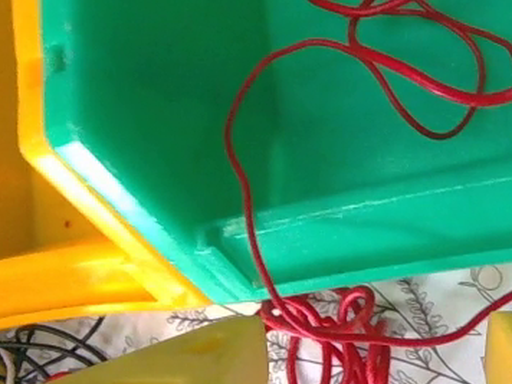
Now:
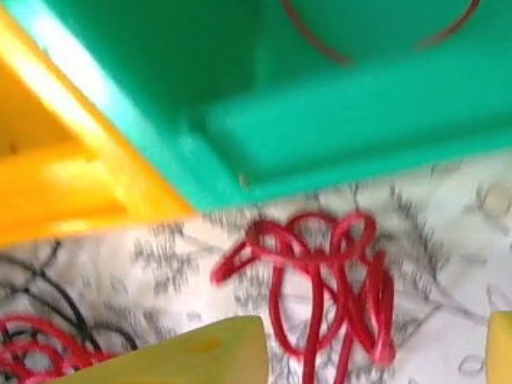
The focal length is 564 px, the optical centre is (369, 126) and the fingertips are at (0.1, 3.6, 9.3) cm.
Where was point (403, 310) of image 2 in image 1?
[406, 376]
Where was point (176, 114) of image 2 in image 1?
[193, 229]
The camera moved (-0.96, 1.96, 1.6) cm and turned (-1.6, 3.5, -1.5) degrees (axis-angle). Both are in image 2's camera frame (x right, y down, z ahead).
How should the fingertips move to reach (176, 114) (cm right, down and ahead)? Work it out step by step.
In image 1: (193, 229)
Lens distortion: small
With the camera's turn undone = (193, 229) rotated by (1.6, -3.5, 1.5) degrees = (153, 210)
Disparity in y = 210 - 114 = 96 px
Pixels from centre = 210 - 126 = 84 px
Depth = (focal length · move down - pixels from centre · move ahead) / disparity = (564 · 1.96 - 84 · 1.6) / 96 = (1105.44 - 134.4) / 96 = 971.04 / 96 = 10.1 cm
Right of the camera = (x - centre x) · depth / focal length = (176 - 369) · 10.1 / 564 = -3.5 cm
Down from the camera = (y - centre y) · depth / focal length = (114 - 126) · 10.1 / 564 = -0.2 cm
From the fingertips = (right, down, depth) - fingertips = (-3.5, -0.2, 10.1) - (0.1, 3.6, 9.3) = (-3.6, -3.8, 0.8) cm
Between the fingers? no
